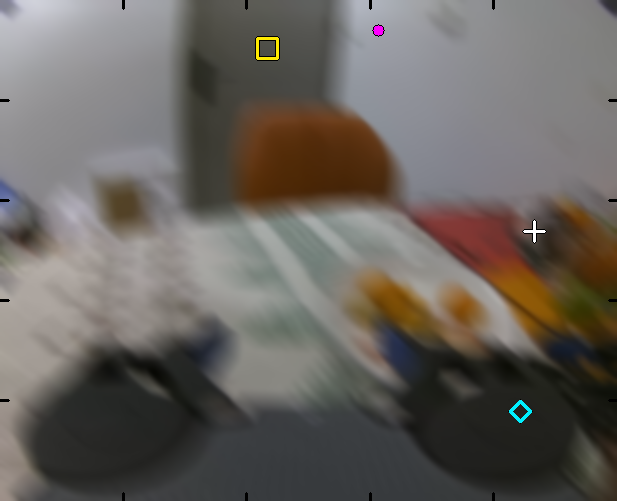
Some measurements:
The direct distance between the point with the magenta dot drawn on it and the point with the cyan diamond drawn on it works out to 1522 mm.
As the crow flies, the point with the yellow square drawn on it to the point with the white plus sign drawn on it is 1509 mm.
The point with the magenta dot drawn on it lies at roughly 1024 mm from the camera.
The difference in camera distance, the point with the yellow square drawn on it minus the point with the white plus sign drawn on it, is 799 mm.
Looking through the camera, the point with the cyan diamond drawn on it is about 47 mm away.
